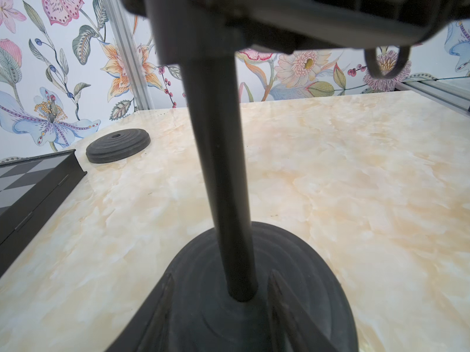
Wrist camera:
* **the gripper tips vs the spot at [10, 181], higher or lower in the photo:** lower
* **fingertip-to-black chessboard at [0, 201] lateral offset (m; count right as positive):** -0.219
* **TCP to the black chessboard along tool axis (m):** 0.100
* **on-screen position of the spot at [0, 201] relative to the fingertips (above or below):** above
